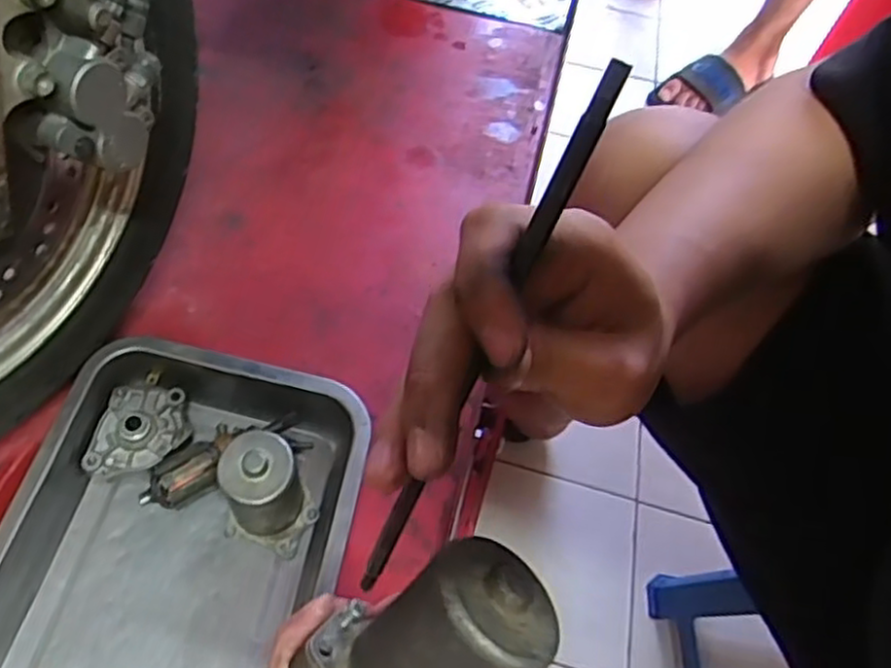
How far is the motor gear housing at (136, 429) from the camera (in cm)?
50.8
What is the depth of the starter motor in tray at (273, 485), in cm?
46.5
